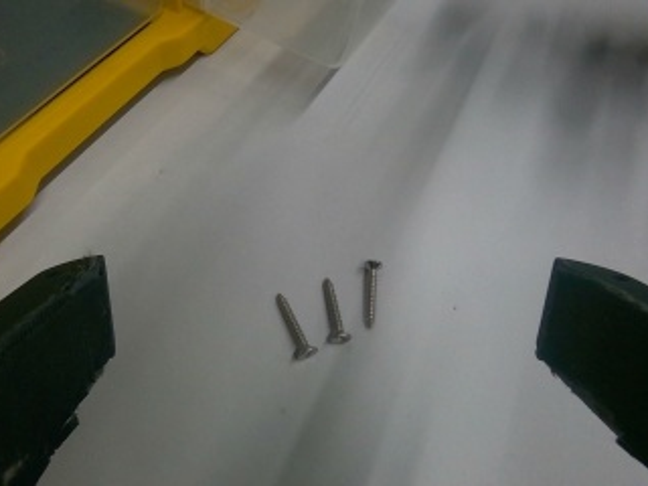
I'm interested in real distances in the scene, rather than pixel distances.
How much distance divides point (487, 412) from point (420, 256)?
0.060m

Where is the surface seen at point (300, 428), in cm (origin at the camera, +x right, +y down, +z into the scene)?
(-0.7, 5.7, 13.4)

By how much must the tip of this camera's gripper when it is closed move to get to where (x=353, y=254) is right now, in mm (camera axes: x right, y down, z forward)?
(11, -3, 58)

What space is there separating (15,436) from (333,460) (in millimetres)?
95

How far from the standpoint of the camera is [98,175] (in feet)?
0.556

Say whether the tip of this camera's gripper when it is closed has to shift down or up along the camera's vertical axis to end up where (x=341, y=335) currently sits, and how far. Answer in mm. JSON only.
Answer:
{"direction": "down", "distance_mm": 24}

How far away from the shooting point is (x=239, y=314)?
5.89 inches

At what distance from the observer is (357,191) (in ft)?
0.620

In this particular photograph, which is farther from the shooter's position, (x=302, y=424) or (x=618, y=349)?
(x=302, y=424)

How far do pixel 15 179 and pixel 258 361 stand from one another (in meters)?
0.100

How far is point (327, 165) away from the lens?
19.4 cm

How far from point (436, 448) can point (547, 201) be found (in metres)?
0.124

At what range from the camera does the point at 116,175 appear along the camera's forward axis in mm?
171

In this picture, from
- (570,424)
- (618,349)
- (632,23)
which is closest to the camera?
(618,349)

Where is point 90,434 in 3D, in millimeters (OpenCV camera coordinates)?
(-68, 56, 121)

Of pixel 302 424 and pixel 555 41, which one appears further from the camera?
pixel 555 41

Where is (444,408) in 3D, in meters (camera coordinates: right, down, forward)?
(0.039, 0.053, 0.146)

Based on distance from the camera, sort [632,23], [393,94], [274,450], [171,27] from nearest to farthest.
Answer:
1. [274,450]
2. [171,27]
3. [393,94]
4. [632,23]

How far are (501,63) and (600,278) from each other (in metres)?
0.216

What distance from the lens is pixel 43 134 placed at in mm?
145

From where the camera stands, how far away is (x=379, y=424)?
139 millimetres

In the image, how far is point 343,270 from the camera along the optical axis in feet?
0.547

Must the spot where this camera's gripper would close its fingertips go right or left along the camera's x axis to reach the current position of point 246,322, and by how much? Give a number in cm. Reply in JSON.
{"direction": "left", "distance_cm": 2.6}

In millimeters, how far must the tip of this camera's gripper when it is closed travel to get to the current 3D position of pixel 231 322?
50

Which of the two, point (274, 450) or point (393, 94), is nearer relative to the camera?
point (274, 450)

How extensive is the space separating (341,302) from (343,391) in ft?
0.103

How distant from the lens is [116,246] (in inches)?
6.09
